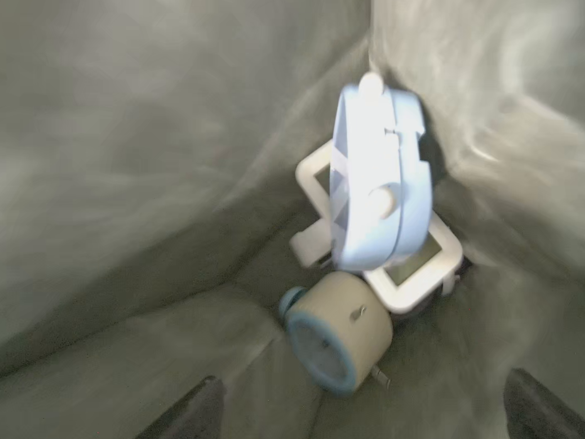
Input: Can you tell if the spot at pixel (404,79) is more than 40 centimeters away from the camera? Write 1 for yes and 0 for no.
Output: 0
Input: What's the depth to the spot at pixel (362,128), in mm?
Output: 147
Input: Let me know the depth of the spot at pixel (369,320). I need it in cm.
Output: 23.2
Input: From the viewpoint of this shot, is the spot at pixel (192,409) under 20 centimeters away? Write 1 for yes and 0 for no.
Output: 1
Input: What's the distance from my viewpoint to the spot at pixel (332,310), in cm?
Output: 22.9
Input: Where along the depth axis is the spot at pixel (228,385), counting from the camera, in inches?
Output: 7.5
